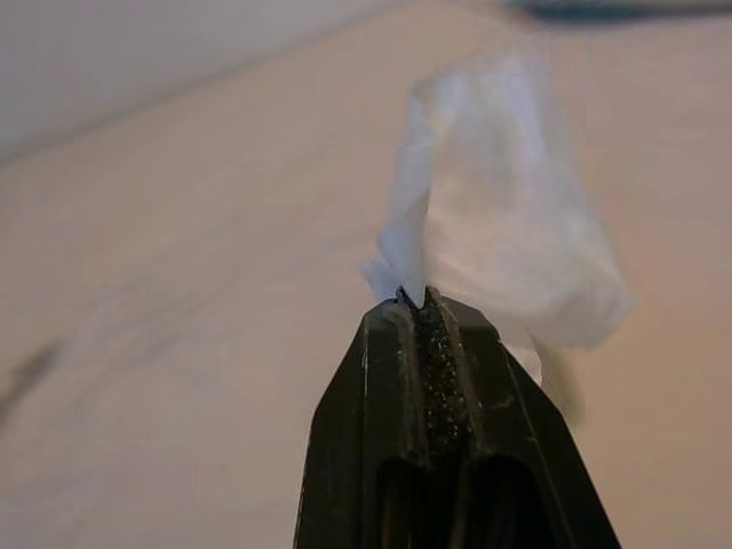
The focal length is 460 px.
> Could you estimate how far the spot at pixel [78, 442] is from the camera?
Around 0.284 meters
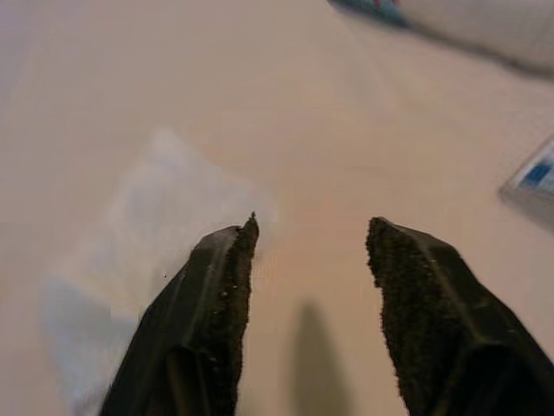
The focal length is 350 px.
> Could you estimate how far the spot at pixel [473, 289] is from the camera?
Around 0.065 meters
